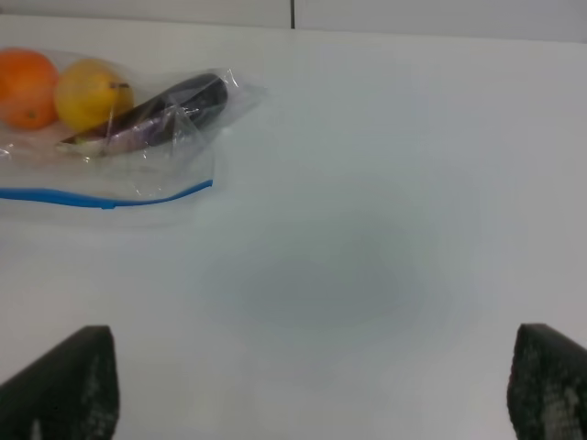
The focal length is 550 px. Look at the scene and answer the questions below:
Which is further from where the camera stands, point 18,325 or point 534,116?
point 534,116

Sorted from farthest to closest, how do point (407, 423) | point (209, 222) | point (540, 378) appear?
point (209, 222), point (407, 423), point (540, 378)

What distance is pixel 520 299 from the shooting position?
423 millimetres

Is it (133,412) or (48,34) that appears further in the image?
(48,34)

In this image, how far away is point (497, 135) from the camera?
53.1cm

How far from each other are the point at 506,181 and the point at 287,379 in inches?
10.47

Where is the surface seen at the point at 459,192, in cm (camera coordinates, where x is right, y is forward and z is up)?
(14.8, 48.9, 2.8)

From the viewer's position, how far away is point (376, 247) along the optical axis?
1.488 feet

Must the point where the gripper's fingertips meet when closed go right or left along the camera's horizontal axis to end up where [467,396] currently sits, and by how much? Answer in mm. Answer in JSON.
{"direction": "right", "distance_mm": 115}

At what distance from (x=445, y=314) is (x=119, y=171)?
31.7cm

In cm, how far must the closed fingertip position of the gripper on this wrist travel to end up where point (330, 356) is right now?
28.5

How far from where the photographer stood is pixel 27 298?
0.437 meters

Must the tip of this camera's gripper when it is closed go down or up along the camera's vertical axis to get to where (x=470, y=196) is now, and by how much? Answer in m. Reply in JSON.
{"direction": "up", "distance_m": 0.054}

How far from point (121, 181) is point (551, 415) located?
18.22 inches

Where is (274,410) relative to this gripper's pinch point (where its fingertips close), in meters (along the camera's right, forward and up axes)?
(-0.016, 0.253, -0.095)

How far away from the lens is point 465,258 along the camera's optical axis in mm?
446

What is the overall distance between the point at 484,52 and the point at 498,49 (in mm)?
17

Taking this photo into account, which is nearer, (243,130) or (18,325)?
(18,325)

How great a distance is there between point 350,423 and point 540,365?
28.2 centimetres

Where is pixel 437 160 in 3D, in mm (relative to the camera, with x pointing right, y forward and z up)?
(134, 511, 58)

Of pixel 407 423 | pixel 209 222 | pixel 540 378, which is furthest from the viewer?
pixel 209 222

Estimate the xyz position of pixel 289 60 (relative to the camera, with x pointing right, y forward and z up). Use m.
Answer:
(-0.002, 0.602, 0.177)

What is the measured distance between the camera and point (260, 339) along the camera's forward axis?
0.405m

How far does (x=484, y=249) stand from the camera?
451 millimetres

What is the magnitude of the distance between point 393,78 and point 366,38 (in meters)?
0.074

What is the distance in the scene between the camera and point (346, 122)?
0.545 meters

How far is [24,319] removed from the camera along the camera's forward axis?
0.425 metres
